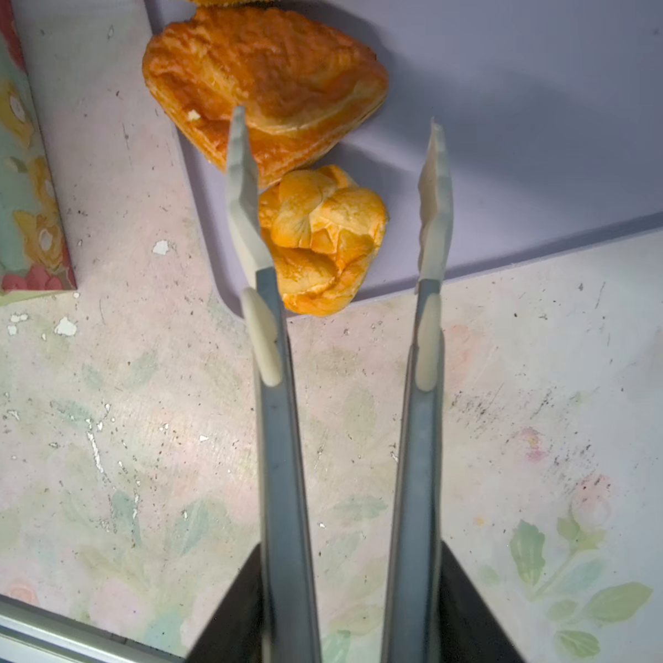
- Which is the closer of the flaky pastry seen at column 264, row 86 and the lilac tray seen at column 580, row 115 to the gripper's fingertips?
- the flaky pastry
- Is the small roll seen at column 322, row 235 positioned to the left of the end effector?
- yes
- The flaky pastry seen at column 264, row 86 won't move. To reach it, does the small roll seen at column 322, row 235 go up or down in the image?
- up
